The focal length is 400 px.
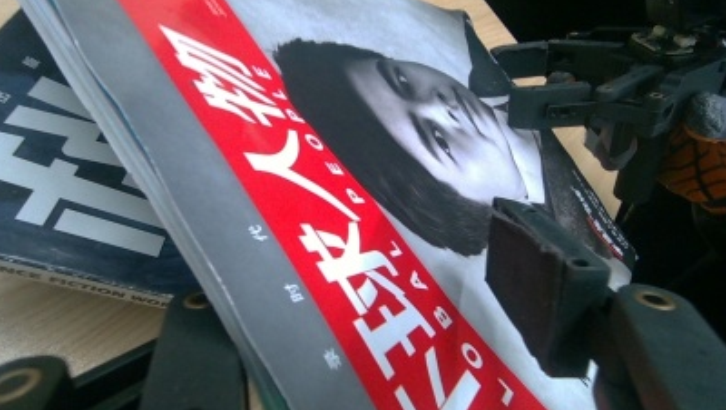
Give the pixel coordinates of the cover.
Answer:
(356, 171)

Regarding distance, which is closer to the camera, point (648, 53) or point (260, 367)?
point (260, 367)

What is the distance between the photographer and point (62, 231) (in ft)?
0.281

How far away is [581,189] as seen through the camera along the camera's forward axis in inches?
9.76

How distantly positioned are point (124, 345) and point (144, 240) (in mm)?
59

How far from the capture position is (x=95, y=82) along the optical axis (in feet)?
0.232

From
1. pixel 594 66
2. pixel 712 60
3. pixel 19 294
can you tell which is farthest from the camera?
pixel 594 66

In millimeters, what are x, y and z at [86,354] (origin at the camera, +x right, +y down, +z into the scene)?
(-88, 48, 124)

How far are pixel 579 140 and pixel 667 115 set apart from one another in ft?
0.889

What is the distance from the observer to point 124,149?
2.74 inches

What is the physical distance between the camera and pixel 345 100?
0.492 ft

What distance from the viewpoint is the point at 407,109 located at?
17.7cm

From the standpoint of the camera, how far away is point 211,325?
0.065 meters

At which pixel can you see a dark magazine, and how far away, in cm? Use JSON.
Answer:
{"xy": [57, 180], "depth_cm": 9.0}

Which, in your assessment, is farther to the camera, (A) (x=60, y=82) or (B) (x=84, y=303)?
(B) (x=84, y=303)

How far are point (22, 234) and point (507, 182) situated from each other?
0.186 m

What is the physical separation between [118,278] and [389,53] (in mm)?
153

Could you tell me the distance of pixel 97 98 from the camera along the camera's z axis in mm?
71

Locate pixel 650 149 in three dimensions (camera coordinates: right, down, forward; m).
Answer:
(0.199, -0.038, 0.272)
